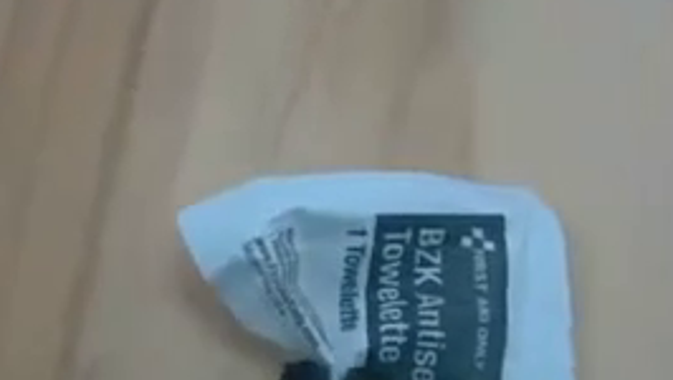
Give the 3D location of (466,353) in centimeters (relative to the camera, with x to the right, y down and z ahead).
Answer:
(1.8, 2.2, 11.3)

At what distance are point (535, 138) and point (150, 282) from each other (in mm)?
64

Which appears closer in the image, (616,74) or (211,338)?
(211,338)

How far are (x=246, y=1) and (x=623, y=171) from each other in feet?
0.22

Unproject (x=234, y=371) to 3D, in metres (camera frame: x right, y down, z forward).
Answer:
(-0.014, 0.025, 0.111)

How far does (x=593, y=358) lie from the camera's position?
119 mm

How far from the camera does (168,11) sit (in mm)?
136

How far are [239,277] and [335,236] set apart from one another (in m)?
0.01

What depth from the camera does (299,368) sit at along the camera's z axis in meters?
0.11

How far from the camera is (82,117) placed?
0.412 ft

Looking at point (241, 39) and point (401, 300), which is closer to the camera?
point (401, 300)

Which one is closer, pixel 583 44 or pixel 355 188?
pixel 355 188

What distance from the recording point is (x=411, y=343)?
4.41 inches

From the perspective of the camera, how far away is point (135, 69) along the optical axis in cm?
13.1

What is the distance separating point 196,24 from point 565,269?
70 millimetres

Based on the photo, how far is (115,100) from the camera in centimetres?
12.8

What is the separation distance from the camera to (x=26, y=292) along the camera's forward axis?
11.2cm

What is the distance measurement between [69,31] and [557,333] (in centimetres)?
8.9

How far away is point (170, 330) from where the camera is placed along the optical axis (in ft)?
0.37

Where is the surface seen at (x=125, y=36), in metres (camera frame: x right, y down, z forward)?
(-0.035, -0.025, 0.133)

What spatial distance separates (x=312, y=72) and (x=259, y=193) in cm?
2.5
